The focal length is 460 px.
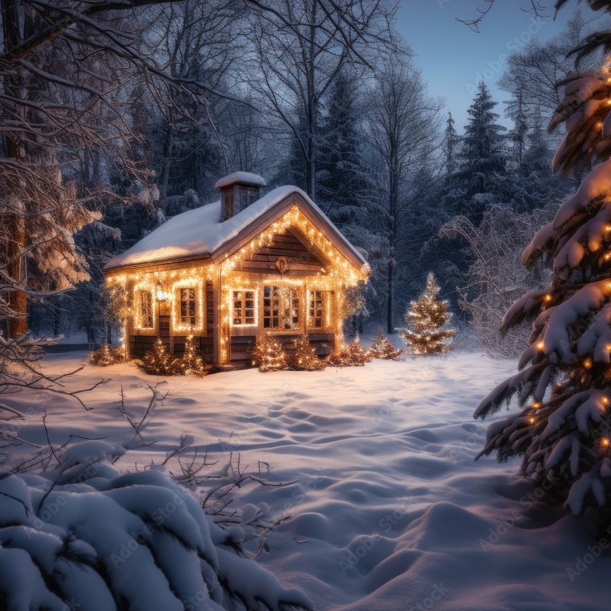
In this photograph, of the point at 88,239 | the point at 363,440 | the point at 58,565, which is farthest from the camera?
the point at 88,239

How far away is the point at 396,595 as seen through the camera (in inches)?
96.4

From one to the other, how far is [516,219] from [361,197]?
1241 cm

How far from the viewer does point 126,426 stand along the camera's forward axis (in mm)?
5966

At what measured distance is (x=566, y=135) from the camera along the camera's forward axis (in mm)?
3703

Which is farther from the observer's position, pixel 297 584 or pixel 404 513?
pixel 404 513

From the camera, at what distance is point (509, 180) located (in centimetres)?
2929

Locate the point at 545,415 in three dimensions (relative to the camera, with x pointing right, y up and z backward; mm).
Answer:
(1812, -827, -3449)

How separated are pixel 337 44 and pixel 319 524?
516 centimetres

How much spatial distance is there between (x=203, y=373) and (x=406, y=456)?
8489 mm

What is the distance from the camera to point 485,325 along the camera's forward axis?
16157 mm

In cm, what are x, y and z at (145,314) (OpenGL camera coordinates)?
(-567, -31, -1652)

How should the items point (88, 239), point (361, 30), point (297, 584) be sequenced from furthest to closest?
1. point (88, 239)
2. point (361, 30)
3. point (297, 584)

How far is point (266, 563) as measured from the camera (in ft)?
9.19

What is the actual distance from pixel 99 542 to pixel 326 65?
76.0 feet

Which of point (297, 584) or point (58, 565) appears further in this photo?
point (297, 584)

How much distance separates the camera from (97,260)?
2178 centimetres

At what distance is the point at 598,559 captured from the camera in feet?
9.09

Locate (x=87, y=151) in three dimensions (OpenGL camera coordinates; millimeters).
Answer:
(-2246, 1592, -4818)

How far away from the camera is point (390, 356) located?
16.9 meters

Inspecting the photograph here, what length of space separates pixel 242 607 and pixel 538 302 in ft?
9.74

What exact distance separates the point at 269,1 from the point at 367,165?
1576cm

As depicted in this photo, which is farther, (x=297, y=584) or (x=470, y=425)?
(x=470, y=425)
